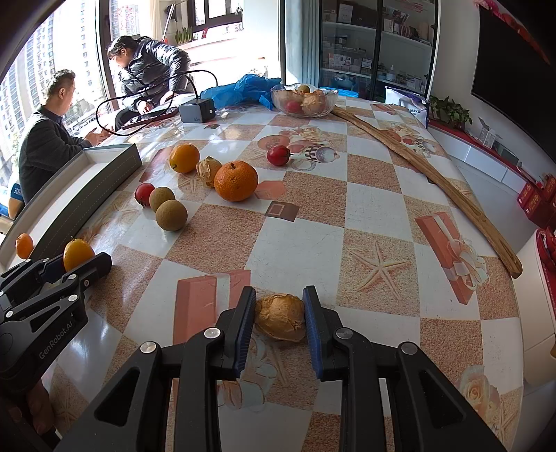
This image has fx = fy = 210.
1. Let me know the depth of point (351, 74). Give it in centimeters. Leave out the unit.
129.3
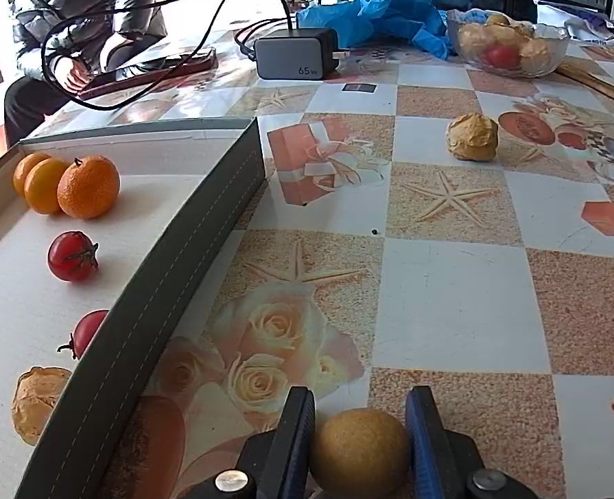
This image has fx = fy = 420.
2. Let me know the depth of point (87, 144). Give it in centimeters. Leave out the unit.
24.8
